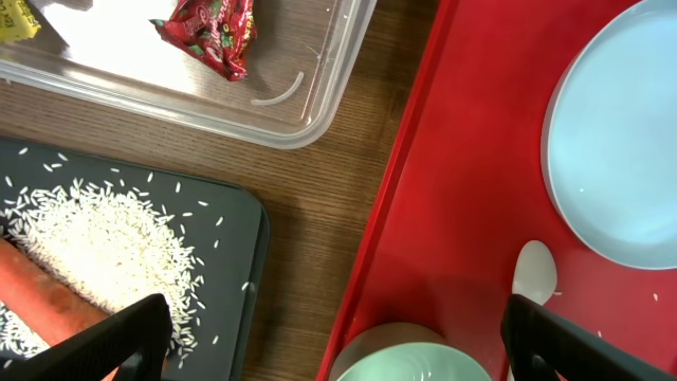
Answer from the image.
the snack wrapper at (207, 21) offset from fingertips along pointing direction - 13.2 cm
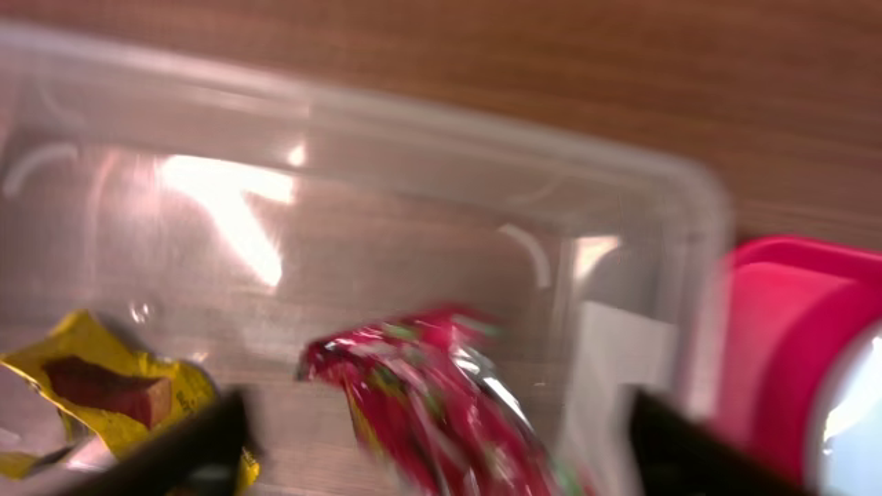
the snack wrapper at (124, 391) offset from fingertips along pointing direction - 7.2 cm
